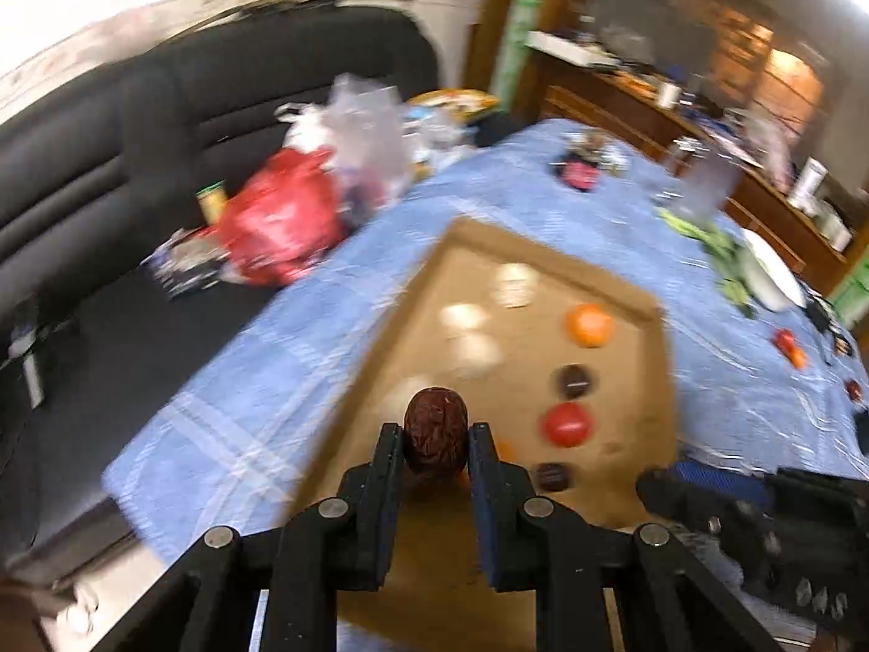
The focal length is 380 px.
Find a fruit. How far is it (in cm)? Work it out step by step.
Location: (590, 326)
Edges: (590, 303), (590, 347)
Apparent size = 347 − 303 = 44 px
True size ≈ 3.4 cm
Distance = focal length × true size / apparent size = 380 × 3.4 / 44 = 29.4 cm
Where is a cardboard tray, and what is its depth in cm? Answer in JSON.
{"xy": [435, 603], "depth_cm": 16.1}
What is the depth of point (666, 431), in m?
0.227
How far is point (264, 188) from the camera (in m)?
0.563
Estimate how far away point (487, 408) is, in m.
0.239
